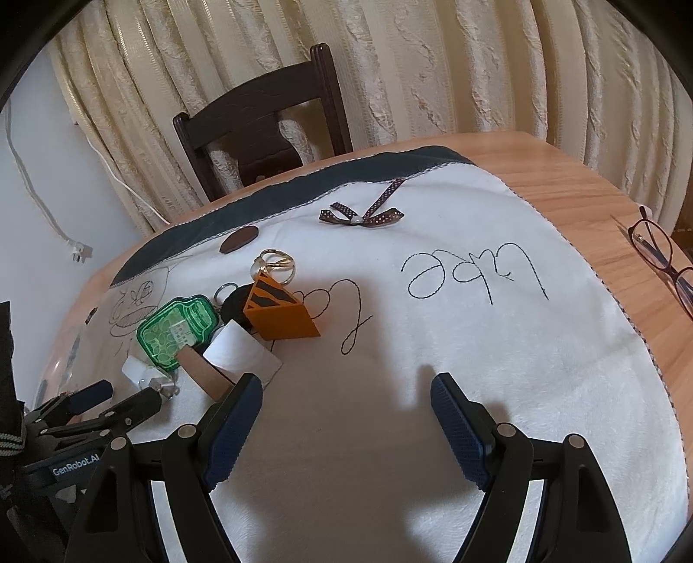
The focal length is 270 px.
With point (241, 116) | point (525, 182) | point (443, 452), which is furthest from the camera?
point (241, 116)

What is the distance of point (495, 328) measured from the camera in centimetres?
12.8

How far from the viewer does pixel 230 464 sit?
0.071m

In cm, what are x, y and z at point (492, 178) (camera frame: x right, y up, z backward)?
(15.2, 13.4, -22.9)

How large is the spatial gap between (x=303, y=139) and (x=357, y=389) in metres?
0.560

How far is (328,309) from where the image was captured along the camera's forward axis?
174 mm

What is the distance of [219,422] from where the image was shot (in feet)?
0.248

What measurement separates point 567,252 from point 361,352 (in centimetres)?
16.9

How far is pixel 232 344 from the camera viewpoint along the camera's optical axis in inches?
5.73

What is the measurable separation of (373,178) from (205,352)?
9.68 inches

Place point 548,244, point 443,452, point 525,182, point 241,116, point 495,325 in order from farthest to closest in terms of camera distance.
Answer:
point 241,116 > point 525,182 > point 548,244 > point 495,325 > point 443,452

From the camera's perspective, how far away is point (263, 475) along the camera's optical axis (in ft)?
0.364

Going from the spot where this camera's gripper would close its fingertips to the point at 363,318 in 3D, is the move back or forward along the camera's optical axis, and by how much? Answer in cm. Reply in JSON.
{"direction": "forward", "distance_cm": 3.2}

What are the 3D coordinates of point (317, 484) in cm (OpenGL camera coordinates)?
(-1.4, -8.3, -10.3)

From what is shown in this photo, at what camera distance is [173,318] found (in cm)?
16.2

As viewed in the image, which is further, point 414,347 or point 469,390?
point 414,347

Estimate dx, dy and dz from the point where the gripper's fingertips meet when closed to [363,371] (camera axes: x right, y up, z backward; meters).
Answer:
(0.007, 0.002, -0.009)

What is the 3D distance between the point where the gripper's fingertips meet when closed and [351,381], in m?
0.008

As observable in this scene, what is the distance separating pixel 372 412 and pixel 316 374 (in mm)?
39

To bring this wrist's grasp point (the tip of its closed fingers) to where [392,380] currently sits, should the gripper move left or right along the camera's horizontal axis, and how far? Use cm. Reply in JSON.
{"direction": "right", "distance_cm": 2.1}

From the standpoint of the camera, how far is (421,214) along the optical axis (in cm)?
21.0

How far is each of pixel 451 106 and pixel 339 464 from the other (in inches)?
27.24

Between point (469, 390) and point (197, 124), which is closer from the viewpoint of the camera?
point (469, 390)

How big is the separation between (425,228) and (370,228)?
4.5 cm

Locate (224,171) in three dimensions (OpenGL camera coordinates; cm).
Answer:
(-31.6, 34.0, -56.3)

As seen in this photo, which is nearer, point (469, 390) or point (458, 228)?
point (469, 390)

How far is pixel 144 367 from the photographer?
144 mm
